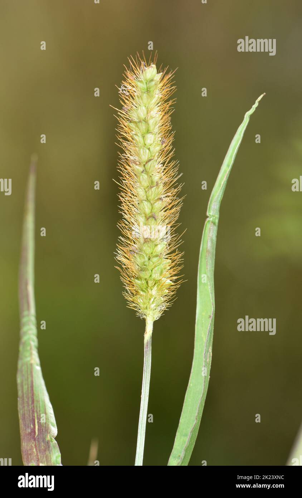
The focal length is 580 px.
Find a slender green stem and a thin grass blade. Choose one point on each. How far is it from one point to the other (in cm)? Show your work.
Slender green stem: at (145, 391), depth ≈ 12.3 cm
Thin grass blade: at (205, 315), depth ≈ 12.9 cm
Difference across the image ≈ 2.0 cm
Depth difference = 12.9 - 12.3 = 0.6 cm
Total distance = √(difference across the image² + depth difference²) = √(2.0² + 0.6²) = 2.1 cm
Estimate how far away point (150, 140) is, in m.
0.133
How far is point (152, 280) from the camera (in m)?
0.136
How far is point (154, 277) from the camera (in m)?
0.136
